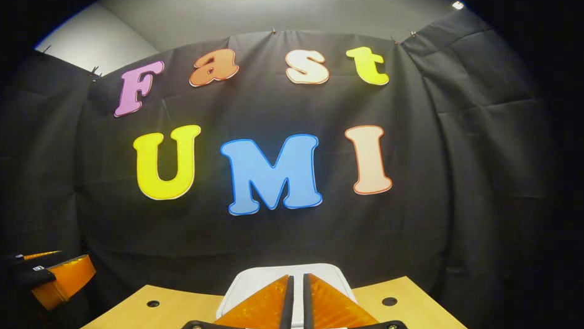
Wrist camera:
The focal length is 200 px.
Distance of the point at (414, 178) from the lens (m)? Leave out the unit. 0.701
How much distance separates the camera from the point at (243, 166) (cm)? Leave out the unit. 66.2
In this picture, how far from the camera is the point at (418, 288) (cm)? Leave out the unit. 48.7
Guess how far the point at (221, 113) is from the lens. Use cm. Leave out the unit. 70.8
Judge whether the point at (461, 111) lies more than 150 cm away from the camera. No.
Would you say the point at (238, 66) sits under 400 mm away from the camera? No.
